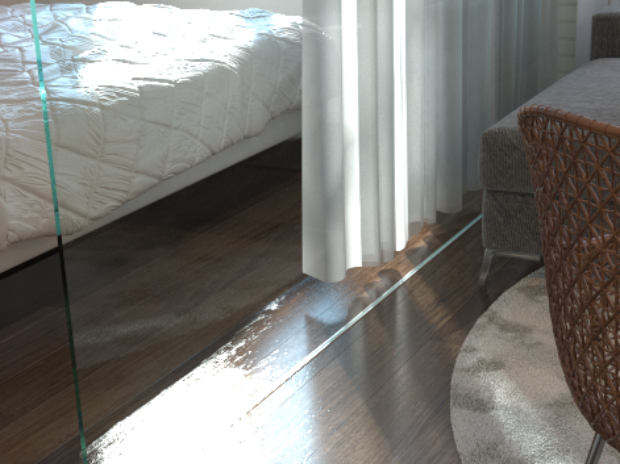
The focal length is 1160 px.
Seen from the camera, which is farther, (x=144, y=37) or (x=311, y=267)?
(x=311, y=267)

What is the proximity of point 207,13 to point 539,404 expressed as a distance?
98 centimetres

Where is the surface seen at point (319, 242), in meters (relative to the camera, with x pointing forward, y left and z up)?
(2.51, -0.02, -0.02)

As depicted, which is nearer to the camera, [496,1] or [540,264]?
[540,264]

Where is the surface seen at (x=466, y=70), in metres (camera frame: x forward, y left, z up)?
(3.21, -0.43, 0.44)

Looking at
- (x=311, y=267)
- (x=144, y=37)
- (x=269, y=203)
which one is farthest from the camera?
(x=311, y=267)

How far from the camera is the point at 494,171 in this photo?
9.15 ft

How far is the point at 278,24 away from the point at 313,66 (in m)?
0.18

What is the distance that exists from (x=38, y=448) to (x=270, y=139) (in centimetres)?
73

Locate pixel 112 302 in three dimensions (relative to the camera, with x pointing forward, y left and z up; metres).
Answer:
(1.86, 0.32, -0.11)

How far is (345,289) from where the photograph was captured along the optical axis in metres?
2.66

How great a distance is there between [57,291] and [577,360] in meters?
1.63

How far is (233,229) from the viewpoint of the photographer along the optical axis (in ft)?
7.15

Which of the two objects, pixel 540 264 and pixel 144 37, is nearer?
pixel 144 37

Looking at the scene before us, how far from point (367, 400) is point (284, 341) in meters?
0.22

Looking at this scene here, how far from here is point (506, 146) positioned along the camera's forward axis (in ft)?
9.04

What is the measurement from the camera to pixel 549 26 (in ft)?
12.7

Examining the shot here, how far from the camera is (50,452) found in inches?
85.3

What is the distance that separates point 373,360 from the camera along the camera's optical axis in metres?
2.51

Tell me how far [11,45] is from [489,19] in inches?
53.2

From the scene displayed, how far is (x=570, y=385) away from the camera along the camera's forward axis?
1718mm

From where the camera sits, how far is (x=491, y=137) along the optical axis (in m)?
2.77

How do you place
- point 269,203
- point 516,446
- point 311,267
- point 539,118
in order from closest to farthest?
point 539,118
point 516,446
point 269,203
point 311,267
